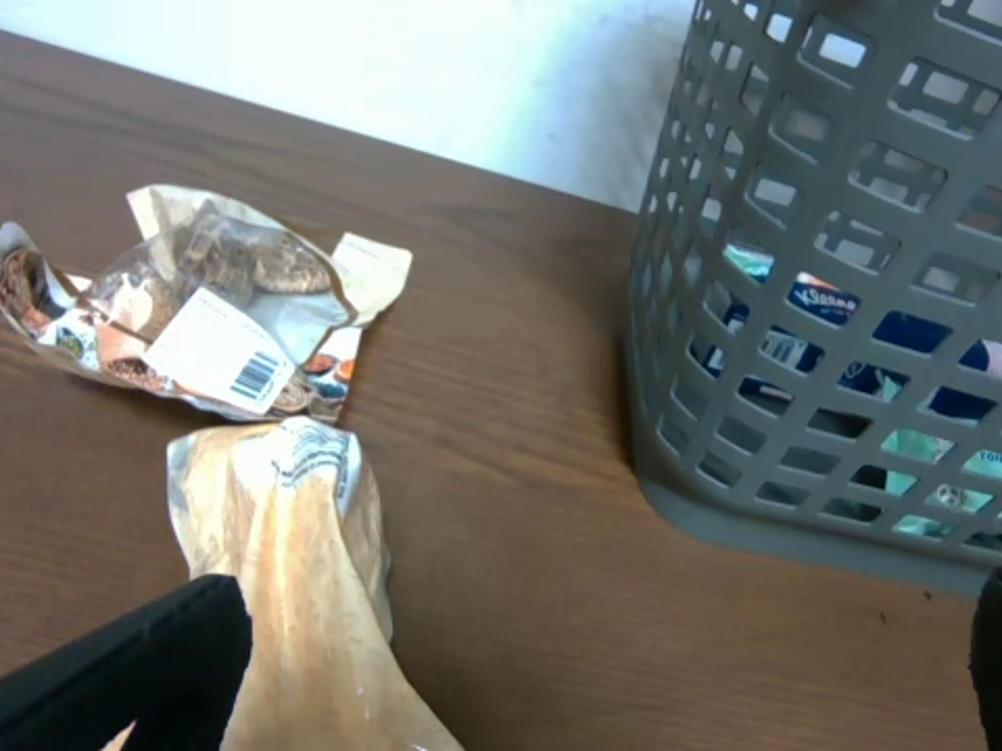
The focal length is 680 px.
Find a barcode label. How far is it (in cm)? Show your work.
Location: (222, 357)
Edge pixels: (172, 323), (278, 394)
Size in pixels = sqrt((278 - 172)^2 + (394 - 323)^2) = 128 px
Actual size ≈ 4.9 cm
Depth = focal length * actual size / size in pixels = 680 * 4.9 / 128 = 26.0 cm
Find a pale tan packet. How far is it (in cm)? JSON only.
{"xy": [274, 491], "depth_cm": 21.5}
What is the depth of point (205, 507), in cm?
23.4
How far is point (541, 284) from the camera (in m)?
0.468
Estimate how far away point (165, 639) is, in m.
0.080
